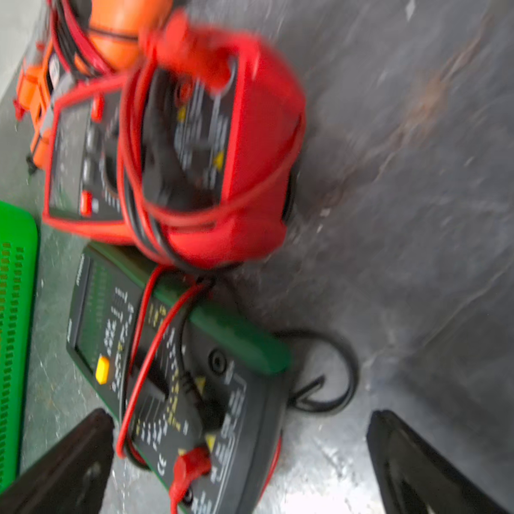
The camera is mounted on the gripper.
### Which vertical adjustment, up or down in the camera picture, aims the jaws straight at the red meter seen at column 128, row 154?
up

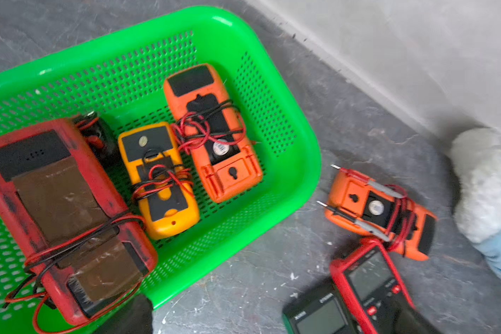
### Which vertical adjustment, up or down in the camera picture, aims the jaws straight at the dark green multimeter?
down

